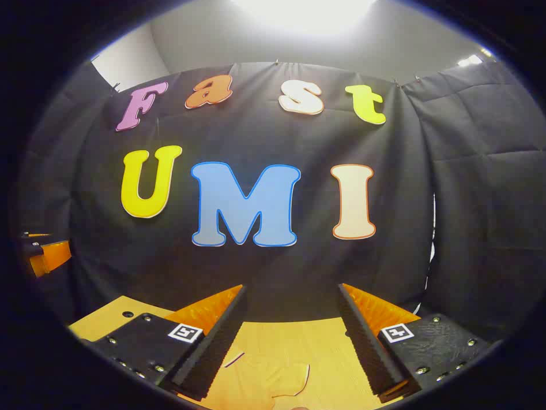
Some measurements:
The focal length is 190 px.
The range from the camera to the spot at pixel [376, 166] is 0.610 meters.
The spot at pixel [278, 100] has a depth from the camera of 0.612 meters.
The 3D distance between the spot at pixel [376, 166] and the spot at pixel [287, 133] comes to 0.363 meters.
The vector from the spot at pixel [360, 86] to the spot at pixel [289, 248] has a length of 0.874 meters.
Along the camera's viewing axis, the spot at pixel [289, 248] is 0.584 meters out.
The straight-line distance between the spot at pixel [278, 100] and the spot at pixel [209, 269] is 0.744 meters.
